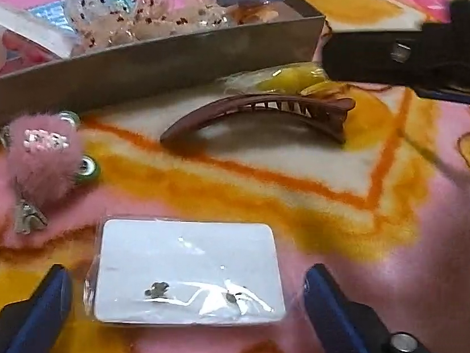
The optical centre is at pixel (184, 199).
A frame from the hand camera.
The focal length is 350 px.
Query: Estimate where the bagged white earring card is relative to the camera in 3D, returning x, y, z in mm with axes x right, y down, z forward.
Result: [-8, 31, 118]
